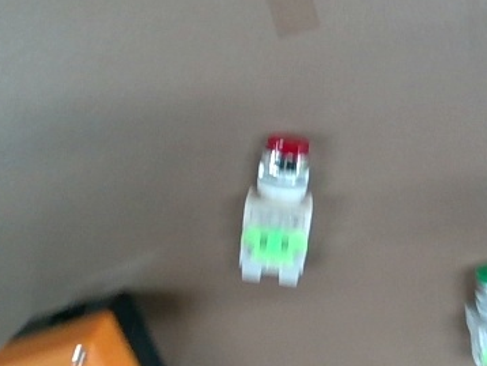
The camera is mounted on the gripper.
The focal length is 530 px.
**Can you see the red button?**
Yep.

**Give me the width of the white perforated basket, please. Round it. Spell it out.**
Can't see any white perforated basket.

